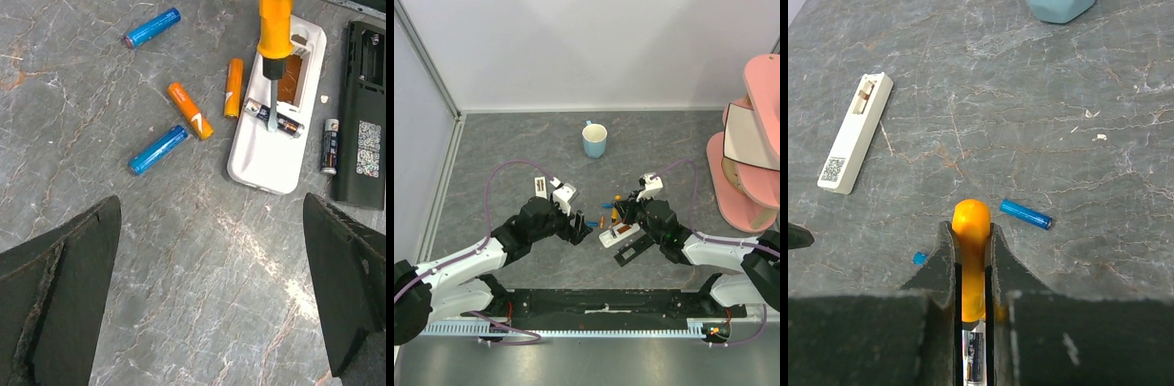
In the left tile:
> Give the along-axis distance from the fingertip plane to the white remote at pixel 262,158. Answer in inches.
About 3.1 inches
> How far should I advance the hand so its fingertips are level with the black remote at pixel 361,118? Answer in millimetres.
About 120 millimetres
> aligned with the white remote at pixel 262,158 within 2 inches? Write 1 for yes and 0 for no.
0
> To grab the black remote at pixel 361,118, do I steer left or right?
Right
